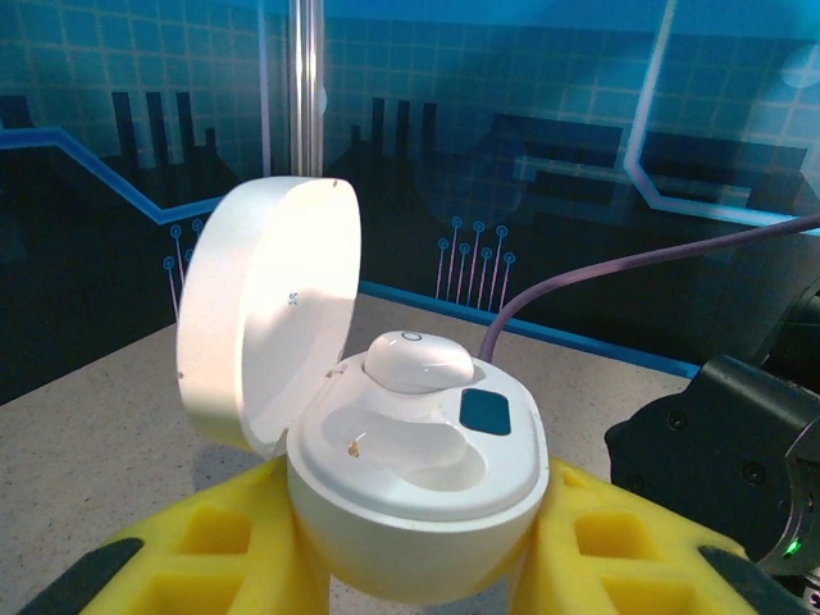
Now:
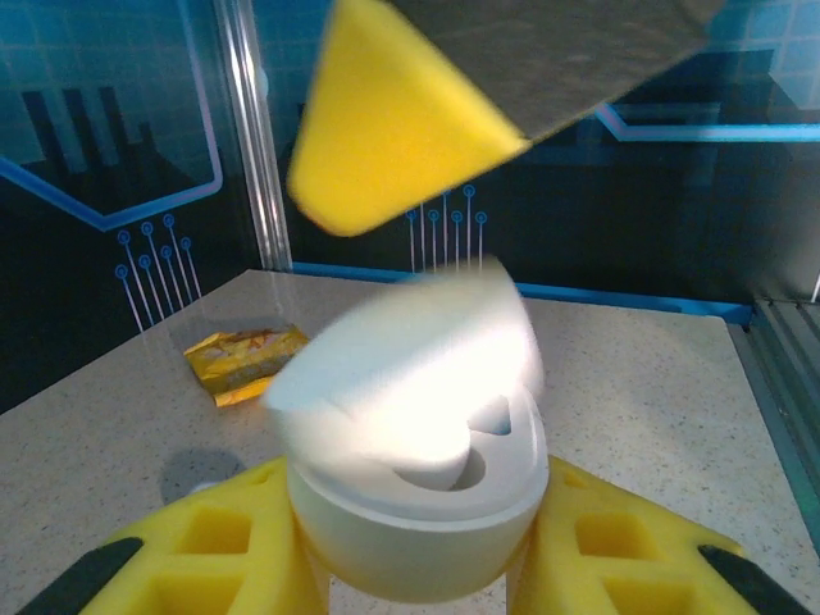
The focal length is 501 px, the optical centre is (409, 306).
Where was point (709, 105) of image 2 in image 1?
[740, 189]
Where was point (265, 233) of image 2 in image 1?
hidden
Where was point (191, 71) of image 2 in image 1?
[259, 83]
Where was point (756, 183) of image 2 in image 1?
[774, 268]
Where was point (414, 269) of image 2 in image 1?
[437, 296]
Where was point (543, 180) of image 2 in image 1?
[574, 232]
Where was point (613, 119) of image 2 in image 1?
[647, 187]
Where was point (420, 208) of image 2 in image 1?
[453, 239]
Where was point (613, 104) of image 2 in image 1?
[649, 173]
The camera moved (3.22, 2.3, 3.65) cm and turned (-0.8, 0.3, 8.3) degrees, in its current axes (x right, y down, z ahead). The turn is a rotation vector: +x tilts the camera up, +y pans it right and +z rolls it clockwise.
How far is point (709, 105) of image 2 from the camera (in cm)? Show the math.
Same point in image 1: (740, 189)
Lens distortion: small
Without the rotation = (740, 189) rotated by (0.8, -0.3, -8.3) degrees = (717, 136)
Disparity in y = 136 - 105 = 31 px
Pixels from centre = 136 - 306 = -170 px
Depth = (focal length * move down - pixels from centre * move ahead) / disparity = (501 * 2.3 - (-170) * 3.65) / 31 = (1152.3 - (-620.5)) / 31 = 1772.8 / 31 = 57.2 cm
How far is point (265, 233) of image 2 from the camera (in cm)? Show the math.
Same point in image 1: hidden, so can't triangulate
Depth by eye ≈ 84.3 cm
